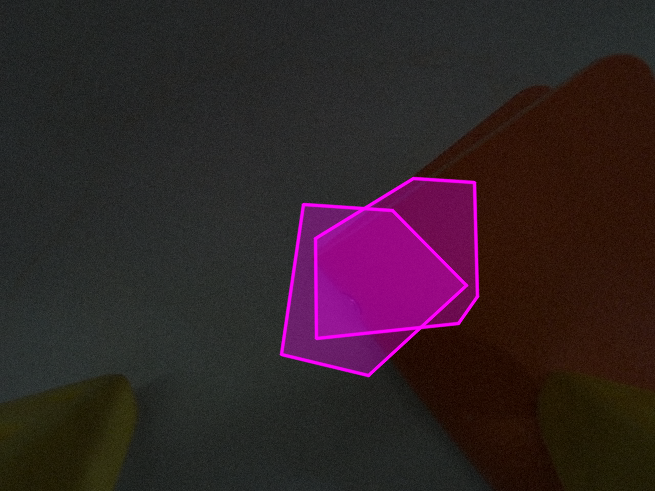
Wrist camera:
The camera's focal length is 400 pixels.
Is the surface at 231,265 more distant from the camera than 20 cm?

No.

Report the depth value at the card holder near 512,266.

8.8 cm.

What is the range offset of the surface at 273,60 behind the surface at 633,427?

3.1 cm.

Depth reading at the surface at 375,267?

8.9 cm.

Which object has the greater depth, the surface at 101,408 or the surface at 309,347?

The surface at 309,347.

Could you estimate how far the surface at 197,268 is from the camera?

10.2 cm.

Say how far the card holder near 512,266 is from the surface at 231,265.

6.6 cm.

